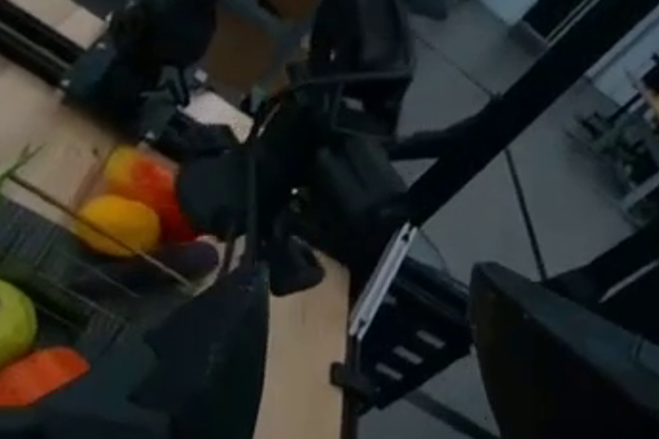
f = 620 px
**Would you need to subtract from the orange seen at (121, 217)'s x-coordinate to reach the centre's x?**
No

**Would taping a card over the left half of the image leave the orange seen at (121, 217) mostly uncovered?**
No

